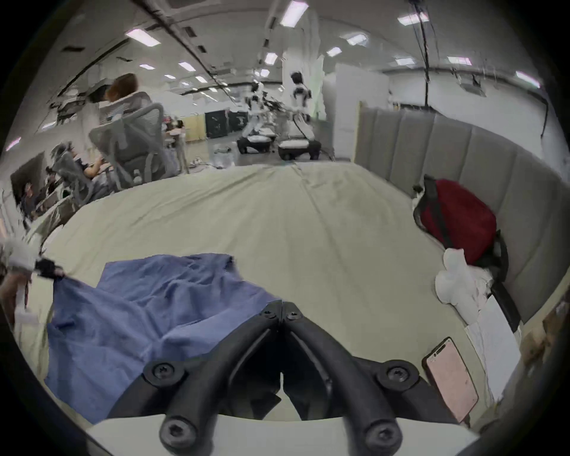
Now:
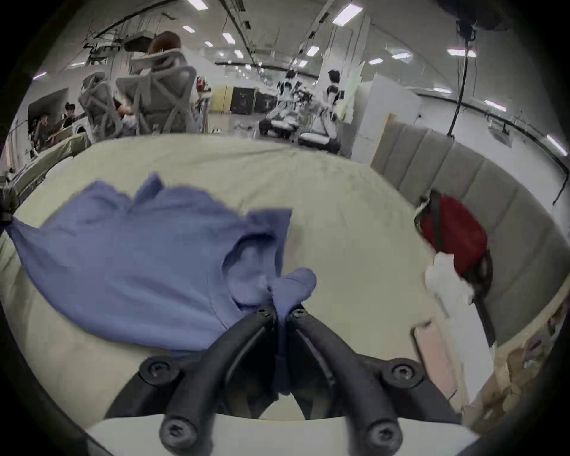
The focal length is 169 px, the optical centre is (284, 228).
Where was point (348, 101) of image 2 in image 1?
[317, 98]
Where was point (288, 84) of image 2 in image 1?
[254, 97]
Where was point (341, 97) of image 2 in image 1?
[309, 96]
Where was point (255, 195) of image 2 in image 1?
[234, 242]
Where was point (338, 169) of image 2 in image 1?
[320, 178]
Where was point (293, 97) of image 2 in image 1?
[263, 109]
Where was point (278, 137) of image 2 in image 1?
[259, 152]
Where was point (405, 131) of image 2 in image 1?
[380, 116]
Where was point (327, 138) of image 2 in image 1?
[306, 141]
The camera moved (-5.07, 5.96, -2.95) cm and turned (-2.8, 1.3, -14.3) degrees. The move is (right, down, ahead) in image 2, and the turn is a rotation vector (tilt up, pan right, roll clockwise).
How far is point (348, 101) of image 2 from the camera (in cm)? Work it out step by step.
Match in image 1: (317, 98)
Lens distortion: too large to triangulate
Depth by eye ≈ 247.2 cm
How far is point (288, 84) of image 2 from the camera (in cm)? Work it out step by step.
Match in image 1: (254, 97)
Lens distortion: too large to triangulate
Depth by eye ≈ 247.9 cm
